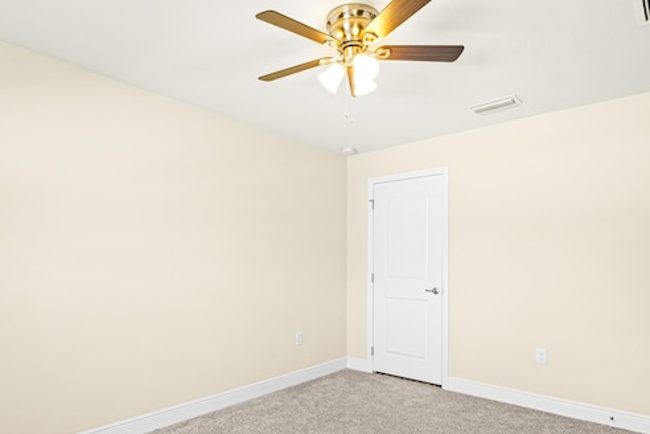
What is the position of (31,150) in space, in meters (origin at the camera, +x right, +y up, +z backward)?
(-1.77, 0.40, -2.45)

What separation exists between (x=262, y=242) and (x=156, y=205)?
43.5 inches

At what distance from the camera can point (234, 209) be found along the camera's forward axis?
144 inches

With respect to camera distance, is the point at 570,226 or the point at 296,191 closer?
the point at 570,226

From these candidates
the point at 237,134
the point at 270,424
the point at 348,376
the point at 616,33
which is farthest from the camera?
the point at 348,376

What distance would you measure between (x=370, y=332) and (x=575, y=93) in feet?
9.54

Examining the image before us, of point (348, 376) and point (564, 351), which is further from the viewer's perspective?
point (348, 376)

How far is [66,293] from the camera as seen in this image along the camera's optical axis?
2552 millimetres

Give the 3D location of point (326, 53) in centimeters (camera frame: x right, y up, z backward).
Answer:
(1, 99, -261)

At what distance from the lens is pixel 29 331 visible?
237 centimetres

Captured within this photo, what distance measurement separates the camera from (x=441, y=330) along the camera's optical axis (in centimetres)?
414

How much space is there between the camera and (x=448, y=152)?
4227 mm

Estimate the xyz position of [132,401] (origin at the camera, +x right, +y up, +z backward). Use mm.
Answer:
(-1342, -1284, -2840)

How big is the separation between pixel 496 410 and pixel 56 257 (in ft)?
11.4

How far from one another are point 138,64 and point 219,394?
2.56m

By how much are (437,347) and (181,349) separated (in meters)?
2.42

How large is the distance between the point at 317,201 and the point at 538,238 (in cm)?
210

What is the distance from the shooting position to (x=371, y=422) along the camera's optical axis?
3161mm

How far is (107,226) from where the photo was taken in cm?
279

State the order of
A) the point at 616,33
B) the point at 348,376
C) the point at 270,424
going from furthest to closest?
the point at 348,376
the point at 270,424
the point at 616,33

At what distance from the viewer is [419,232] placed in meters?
4.38

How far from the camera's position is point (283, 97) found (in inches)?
127

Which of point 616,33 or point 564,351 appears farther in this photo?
point 564,351
